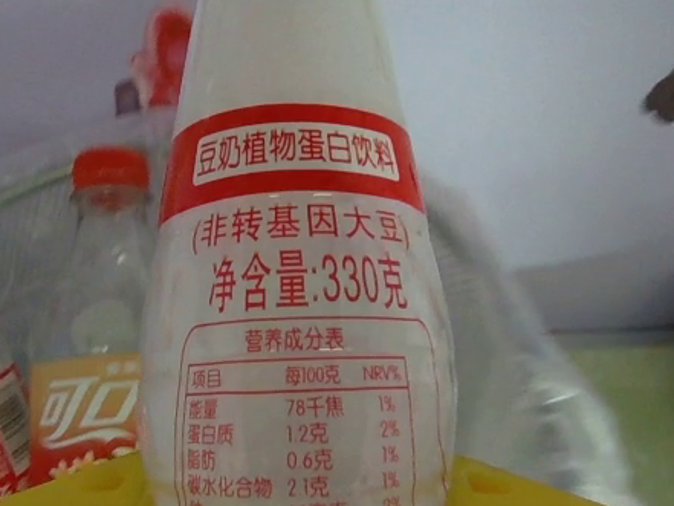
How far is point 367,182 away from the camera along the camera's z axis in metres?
0.08

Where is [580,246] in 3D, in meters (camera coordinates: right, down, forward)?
(0.169, -0.004, 0.434)

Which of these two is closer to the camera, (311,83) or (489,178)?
(311,83)

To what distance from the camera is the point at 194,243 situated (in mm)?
79

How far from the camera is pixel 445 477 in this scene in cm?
8.0

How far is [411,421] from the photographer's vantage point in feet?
0.25

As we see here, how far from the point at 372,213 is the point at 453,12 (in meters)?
0.25

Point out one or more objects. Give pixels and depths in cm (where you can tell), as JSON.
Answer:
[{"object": "milky bottle", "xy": [297, 353], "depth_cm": 7.2}, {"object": "orange-labelled bottle", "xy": [107, 369]}]

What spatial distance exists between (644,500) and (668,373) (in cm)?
10.3

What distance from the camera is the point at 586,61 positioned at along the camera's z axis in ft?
1.06

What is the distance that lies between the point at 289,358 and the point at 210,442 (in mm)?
14

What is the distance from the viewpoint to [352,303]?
7.5cm

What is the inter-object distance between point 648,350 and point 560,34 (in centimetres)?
28.5

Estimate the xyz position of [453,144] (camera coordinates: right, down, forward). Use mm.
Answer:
(68, -64, 363)

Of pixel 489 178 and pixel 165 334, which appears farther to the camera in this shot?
pixel 489 178

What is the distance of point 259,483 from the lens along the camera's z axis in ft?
0.23

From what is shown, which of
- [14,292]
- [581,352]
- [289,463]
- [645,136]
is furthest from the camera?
[581,352]

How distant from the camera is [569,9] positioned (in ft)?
0.98
